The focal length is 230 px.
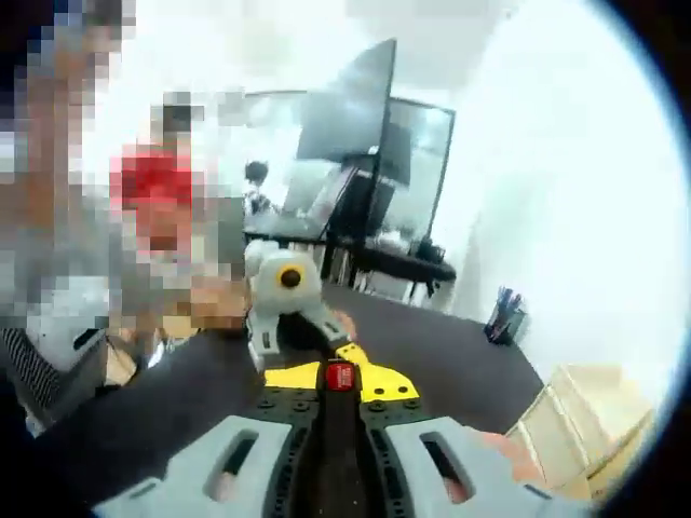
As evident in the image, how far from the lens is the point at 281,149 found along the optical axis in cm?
246.9

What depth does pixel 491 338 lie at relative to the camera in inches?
19.00

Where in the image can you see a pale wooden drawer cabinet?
(588,421)

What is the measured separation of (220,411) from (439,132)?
277.4 centimetres

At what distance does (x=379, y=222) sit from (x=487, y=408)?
1.073m

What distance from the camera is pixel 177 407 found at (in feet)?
0.552

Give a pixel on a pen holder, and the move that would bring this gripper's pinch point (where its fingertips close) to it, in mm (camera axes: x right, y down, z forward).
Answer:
[504, 316], offset (412, 98, 351)

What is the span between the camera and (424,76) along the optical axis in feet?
5.742

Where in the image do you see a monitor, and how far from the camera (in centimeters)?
(346,119), 61.0 centimeters

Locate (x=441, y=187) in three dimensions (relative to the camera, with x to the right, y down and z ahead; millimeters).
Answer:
(1055, -773, 2234)

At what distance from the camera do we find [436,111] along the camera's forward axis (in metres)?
2.050

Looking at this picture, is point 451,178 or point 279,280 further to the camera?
point 451,178

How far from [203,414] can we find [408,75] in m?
2.841

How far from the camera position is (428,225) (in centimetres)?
235.3

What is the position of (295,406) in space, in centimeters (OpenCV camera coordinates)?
(-1.7, 5.1, 6.6)

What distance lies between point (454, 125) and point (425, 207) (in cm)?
103.9

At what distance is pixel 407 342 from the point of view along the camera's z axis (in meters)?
0.437

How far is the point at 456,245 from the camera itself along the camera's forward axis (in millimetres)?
1374

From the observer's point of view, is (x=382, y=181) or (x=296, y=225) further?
(x=382, y=181)

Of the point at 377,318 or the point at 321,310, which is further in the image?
the point at 377,318
